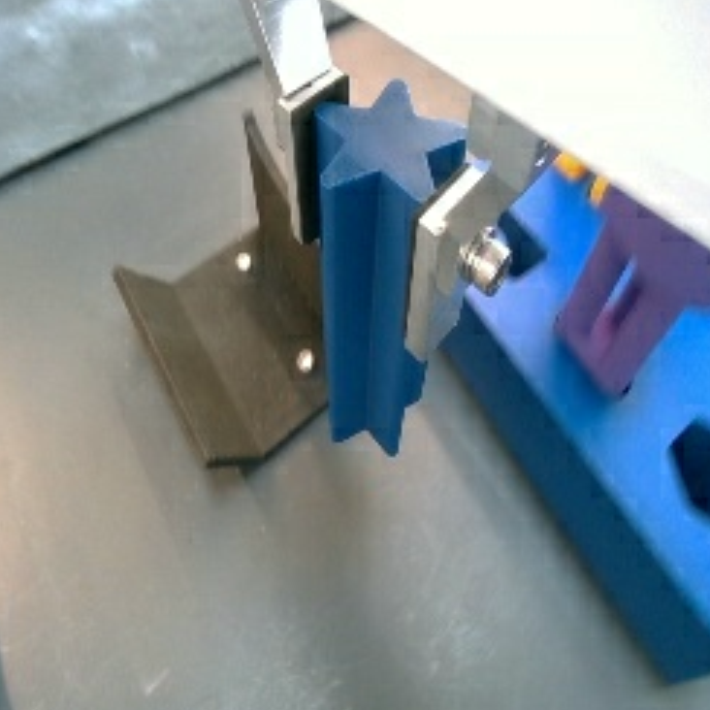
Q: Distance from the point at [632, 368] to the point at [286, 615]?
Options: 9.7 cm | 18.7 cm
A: 18.7 cm
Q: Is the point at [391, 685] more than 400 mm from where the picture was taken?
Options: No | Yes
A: No
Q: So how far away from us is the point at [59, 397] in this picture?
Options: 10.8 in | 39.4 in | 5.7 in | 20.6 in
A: 10.8 in
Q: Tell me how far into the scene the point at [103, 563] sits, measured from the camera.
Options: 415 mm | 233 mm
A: 233 mm
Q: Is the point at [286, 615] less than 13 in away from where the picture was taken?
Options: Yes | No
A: Yes
